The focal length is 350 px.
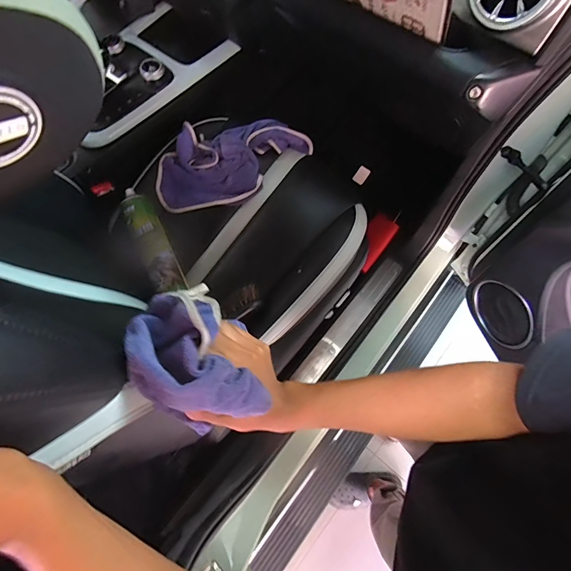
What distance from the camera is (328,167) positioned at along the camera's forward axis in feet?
3.853

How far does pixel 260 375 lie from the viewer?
0.367m

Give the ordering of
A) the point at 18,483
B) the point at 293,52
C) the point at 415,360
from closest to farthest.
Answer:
the point at 18,483 → the point at 293,52 → the point at 415,360

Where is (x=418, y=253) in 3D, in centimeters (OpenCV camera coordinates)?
(36.4, -8.9, 96.7)

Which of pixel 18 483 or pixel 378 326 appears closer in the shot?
pixel 18 483

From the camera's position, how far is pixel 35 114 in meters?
0.196

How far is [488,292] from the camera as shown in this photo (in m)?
0.813

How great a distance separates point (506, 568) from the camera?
0.772 feet

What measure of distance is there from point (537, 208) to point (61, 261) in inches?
33.43

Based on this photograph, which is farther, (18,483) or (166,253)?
(166,253)

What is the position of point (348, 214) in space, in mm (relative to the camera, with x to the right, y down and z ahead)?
(132, -150, 746)

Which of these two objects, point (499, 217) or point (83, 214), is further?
point (499, 217)

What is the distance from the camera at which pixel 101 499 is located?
658mm

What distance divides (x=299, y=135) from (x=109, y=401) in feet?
2.168

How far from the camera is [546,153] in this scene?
0.756 meters

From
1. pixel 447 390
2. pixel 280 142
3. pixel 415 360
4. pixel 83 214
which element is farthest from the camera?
pixel 415 360

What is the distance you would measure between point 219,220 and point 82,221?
0.266 meters

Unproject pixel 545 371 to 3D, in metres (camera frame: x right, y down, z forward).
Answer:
(0.210, 0.070, 0.287)

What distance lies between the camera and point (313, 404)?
0.383m

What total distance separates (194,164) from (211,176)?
45 millimetres

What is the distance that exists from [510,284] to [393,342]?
0.357m

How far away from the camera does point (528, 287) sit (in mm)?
727

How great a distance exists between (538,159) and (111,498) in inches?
44.23
